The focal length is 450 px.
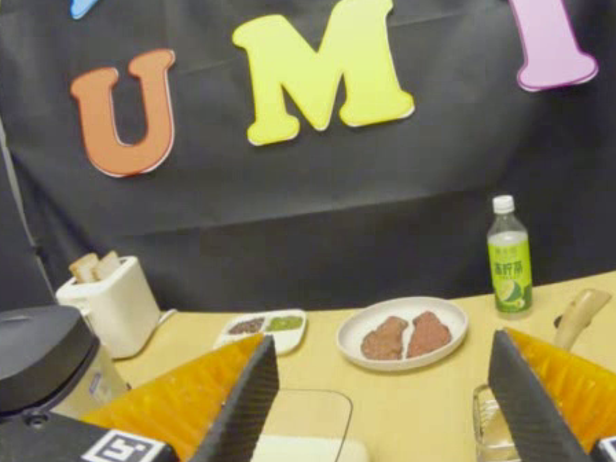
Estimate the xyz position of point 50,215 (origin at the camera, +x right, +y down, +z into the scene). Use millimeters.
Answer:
(-703, -19, 1061)

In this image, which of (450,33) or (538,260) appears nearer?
(450,33)

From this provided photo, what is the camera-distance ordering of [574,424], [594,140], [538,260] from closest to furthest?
[574,424] < [594,140] < [538,260]

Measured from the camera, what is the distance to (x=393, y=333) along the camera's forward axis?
64.8cm

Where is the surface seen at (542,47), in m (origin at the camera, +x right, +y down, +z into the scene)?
(0.429, -0.377, 0.670)

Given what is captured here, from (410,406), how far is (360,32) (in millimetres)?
746

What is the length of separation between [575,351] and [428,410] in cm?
20.8

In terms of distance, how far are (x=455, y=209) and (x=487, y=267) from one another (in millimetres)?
154

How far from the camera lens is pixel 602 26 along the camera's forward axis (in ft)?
2.037

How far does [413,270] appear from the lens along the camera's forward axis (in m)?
0.887

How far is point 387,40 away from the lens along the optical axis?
77.6 centimetres

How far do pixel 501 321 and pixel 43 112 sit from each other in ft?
3.831

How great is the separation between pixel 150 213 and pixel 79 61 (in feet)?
1.579

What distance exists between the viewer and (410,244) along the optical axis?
0.871m

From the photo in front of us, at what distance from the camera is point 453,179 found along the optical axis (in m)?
0.809

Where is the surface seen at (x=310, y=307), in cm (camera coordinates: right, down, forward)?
(0.1, 19.1, 96.7)

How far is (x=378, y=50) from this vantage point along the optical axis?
0.787m

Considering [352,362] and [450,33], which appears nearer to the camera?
[352,362]

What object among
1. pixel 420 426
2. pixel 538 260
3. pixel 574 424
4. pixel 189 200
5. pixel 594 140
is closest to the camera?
pixel 574 424

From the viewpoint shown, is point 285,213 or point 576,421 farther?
point 285,213

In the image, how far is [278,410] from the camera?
0.528m

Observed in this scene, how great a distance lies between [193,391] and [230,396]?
0.036 feet

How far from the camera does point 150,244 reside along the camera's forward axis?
1.009 meters
